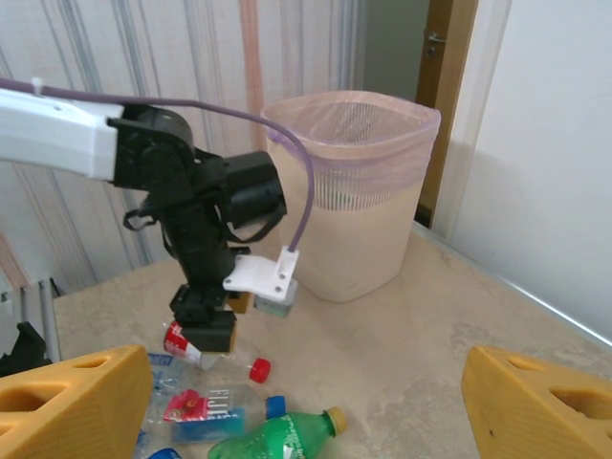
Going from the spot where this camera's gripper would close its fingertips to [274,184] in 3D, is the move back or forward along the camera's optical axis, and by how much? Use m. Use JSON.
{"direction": "forward", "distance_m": 0.266}

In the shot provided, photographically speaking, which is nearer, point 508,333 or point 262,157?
point 262,157

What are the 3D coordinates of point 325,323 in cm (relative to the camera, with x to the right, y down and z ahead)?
(3.7, 16.1, 63.0)

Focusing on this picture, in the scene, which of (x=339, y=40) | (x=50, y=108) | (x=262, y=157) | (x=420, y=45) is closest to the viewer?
(x=50, y=108)

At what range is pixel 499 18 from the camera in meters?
0.652

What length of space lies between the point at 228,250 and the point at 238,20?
0.523 m

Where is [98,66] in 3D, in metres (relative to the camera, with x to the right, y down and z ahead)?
(-0.342, -0.268, 0.623)

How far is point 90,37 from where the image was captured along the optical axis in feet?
1.964

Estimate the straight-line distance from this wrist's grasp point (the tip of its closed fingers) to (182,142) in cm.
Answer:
27.3

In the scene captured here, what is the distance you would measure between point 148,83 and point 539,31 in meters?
0.670

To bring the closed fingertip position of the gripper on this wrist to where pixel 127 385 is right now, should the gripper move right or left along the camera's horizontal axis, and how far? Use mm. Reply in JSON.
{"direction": "left", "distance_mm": 40}

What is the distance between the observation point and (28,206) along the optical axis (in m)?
0.660

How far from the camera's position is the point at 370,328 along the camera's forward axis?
61.9 centimetres

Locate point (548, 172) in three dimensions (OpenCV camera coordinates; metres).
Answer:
(0.433, -0.097, 0.661)

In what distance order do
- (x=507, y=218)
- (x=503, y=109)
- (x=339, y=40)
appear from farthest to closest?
(x=339, y=40)
(x=507, y=218)
(x=503, y=109)

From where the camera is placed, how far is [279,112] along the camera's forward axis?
0.654 metres

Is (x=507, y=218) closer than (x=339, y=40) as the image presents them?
Yes

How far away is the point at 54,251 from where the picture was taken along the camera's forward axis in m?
0.719

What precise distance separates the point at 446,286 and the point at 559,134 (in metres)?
0.321

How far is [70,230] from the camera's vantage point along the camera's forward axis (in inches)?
28.29

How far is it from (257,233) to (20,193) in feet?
1.700

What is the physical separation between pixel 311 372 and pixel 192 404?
17.7 centimetres

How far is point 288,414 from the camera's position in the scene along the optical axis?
1.452 feet

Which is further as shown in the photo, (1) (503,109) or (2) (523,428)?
(1) (503,109)

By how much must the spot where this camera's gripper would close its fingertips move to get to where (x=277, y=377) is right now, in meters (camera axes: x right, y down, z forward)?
(-0.038, 0.184, 0.453)

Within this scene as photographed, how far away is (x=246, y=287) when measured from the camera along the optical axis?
393 mm

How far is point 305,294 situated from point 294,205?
17.5 cm
